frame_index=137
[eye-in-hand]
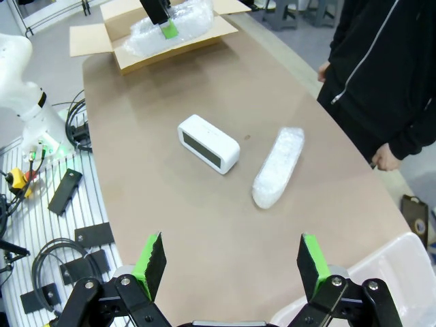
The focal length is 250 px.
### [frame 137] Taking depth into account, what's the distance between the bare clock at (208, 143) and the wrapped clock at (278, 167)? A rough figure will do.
14 centimetres

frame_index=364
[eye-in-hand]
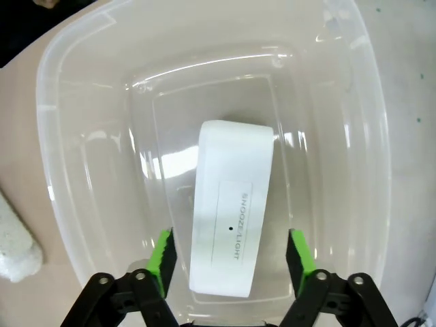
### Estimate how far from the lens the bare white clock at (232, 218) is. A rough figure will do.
16 centimetres

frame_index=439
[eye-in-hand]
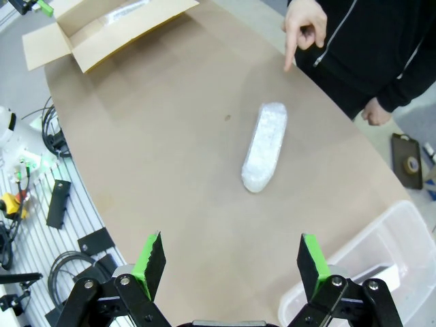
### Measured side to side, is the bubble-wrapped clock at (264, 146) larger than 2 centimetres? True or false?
true

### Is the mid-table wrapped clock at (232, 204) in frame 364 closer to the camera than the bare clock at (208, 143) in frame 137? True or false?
true

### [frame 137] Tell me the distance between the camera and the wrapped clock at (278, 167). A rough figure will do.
44 centimetres

